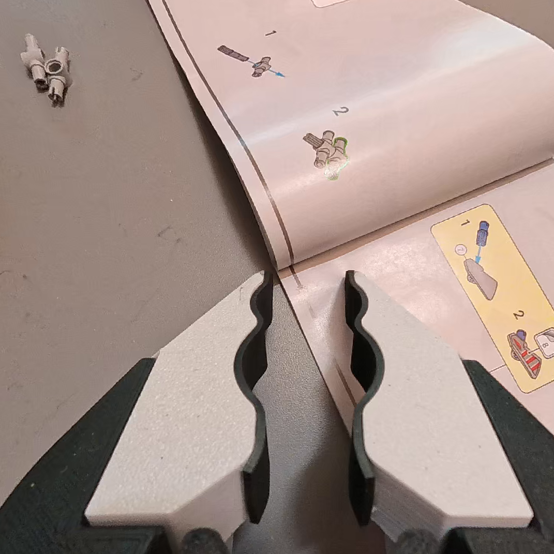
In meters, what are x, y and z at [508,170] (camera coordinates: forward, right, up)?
(0.161, 0.092, 0.041)

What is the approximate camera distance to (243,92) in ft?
0.56

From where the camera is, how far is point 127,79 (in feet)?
0.63

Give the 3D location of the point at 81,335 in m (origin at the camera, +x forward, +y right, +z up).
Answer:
(0.153, -0.068, -0.022)

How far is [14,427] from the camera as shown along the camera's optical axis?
0.14m

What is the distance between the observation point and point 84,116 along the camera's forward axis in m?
0.19

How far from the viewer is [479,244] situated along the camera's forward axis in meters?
0.16

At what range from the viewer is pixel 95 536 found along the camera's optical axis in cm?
5.9

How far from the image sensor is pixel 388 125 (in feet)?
0.49

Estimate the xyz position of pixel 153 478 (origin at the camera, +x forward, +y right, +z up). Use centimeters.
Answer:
(6.7, -2.0, -3.3)

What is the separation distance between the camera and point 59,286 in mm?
160

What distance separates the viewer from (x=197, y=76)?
18.3 cm
